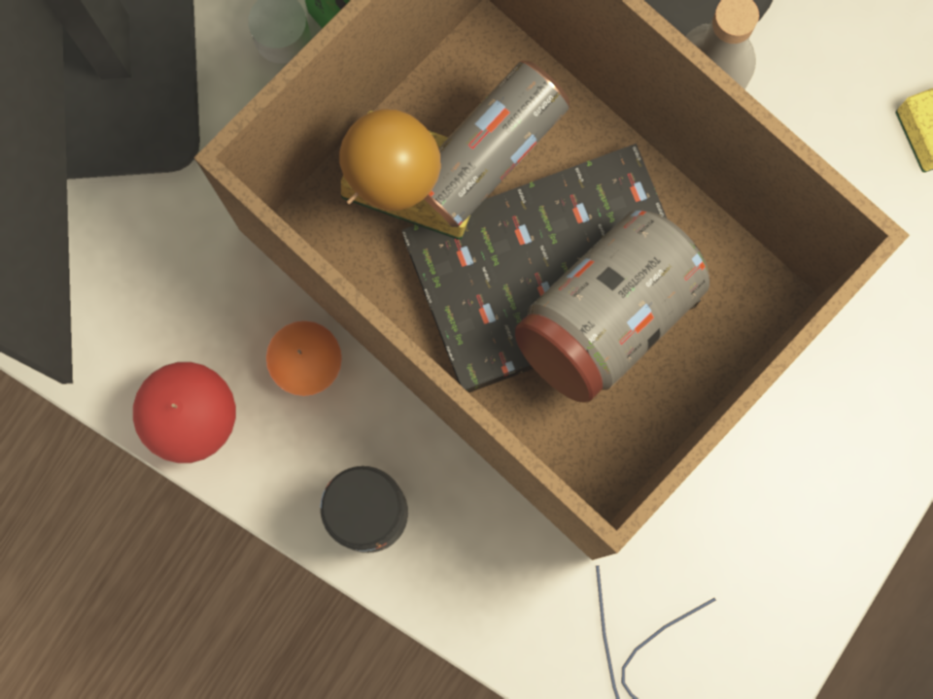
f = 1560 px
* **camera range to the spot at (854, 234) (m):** 1.13
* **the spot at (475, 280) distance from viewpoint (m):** 1.26
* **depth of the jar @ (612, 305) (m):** 1.16
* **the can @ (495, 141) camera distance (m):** 1.18
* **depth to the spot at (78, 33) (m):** 1.21
